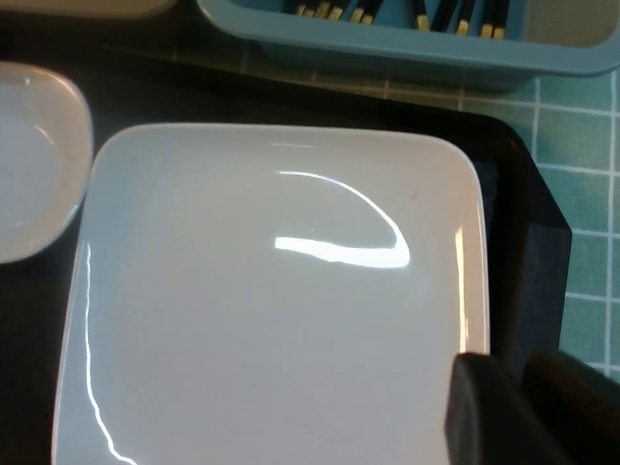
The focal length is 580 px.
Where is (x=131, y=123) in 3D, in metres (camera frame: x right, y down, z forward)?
(-0.117, -0.071, 0.383)

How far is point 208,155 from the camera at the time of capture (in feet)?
1.211

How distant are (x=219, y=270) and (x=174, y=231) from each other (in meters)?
0.039

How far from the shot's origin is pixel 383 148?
0.366 meters

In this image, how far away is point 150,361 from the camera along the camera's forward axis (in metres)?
0.345

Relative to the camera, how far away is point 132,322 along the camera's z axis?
1.150 feet

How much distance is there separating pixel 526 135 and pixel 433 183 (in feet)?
0.245

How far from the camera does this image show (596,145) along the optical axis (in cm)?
38.4

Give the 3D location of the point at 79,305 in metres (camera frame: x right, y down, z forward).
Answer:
(-0.139, 0.044, 0.350)

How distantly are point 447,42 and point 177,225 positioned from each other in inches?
7.42

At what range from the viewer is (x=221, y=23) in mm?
306

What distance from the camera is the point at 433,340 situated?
34.9 cm

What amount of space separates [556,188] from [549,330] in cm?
9.9

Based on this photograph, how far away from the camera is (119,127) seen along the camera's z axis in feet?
1.256

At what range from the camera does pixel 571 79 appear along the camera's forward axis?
0.394m

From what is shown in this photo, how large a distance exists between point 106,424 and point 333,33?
252mm

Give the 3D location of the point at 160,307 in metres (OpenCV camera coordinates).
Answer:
(-0.091, 0.046, 0.353)
